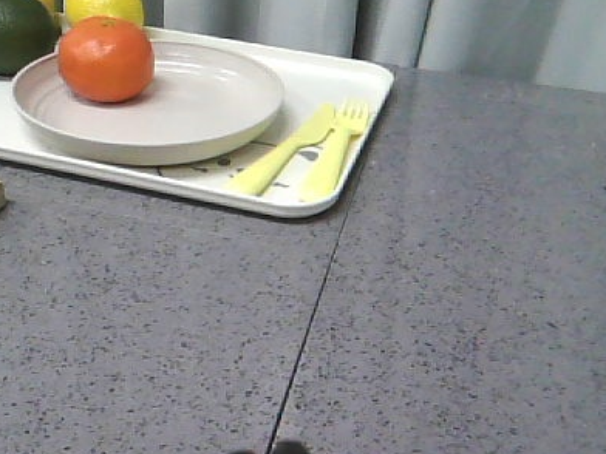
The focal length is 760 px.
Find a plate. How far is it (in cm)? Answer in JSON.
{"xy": [211, 101], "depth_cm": 60.6}
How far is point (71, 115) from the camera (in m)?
0.58
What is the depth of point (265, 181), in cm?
50.1
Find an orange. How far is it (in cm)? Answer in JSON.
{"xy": [104, 51], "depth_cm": 55.6}
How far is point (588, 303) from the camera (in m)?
0.42
